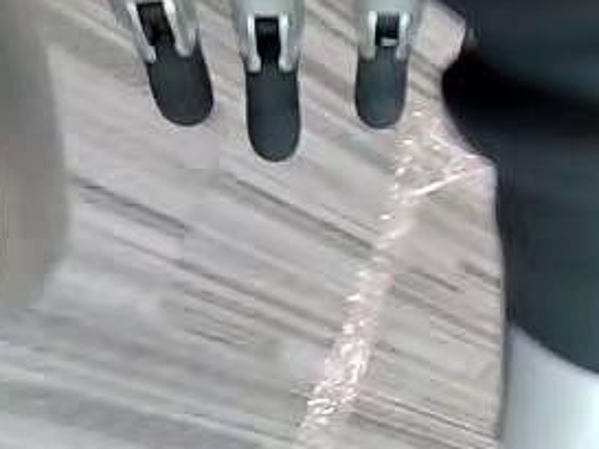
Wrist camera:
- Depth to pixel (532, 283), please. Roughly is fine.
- 3 in.
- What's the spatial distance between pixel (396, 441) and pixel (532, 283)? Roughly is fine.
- 29 in.
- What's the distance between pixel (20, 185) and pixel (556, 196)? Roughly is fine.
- 6 in.
